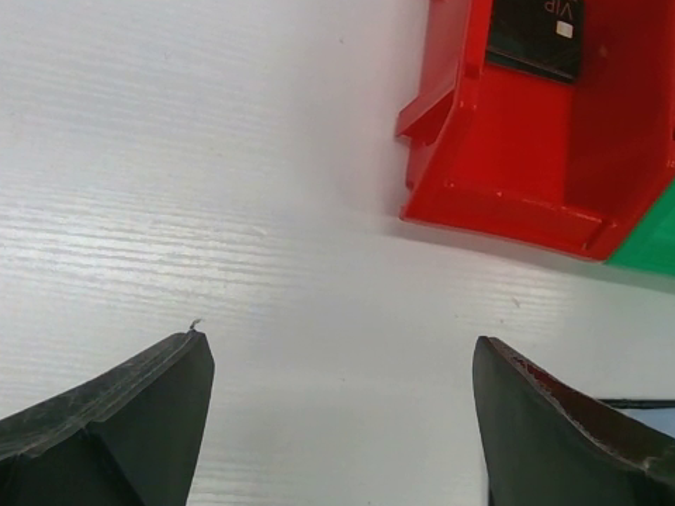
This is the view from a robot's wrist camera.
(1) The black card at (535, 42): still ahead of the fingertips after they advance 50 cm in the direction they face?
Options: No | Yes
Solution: No
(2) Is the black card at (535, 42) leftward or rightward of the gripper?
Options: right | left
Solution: right
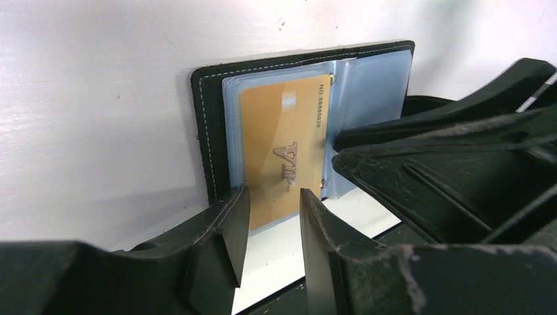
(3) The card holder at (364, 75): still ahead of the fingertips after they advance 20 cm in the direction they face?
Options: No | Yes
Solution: No
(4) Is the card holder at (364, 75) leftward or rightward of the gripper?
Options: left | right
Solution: right
